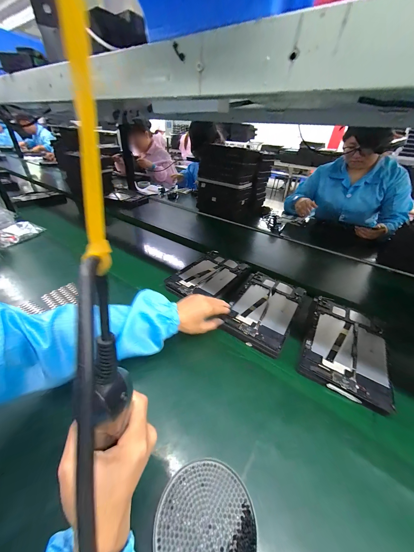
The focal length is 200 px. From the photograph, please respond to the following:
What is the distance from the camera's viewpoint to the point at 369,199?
969 mm

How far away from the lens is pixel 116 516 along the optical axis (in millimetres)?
173

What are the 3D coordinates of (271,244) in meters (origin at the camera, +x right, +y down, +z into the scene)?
(0.295, -0.142, 0.922)

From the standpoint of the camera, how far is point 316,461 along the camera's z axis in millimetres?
291

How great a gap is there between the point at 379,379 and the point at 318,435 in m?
0.154

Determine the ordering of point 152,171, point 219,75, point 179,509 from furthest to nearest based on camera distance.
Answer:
1. point 152,171
2. point 179,509
3. point 219,75

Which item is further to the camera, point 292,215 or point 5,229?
point 292,215

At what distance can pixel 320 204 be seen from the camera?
108.3 centimetres

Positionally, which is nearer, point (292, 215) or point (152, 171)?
point (292, 215)

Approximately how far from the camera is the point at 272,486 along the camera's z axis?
267 millimetres

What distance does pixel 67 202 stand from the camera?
1.142 metres

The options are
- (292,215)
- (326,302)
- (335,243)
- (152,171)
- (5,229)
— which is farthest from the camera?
(152,171)

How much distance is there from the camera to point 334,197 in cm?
105.1

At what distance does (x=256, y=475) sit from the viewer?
0.902 feet

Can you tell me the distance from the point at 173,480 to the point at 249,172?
1052 mm

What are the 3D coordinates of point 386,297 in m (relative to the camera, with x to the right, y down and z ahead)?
(0.596, 0.072, 0.674)

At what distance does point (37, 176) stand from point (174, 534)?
2.401 metres

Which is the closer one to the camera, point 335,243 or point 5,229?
point 5,229

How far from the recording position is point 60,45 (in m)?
0.432

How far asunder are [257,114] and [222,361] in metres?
0.770

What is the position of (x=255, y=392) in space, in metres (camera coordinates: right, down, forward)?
(0.085, 0.206, 0.357)

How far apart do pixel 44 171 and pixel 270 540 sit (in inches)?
97.08

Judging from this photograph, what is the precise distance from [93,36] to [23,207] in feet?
3.638
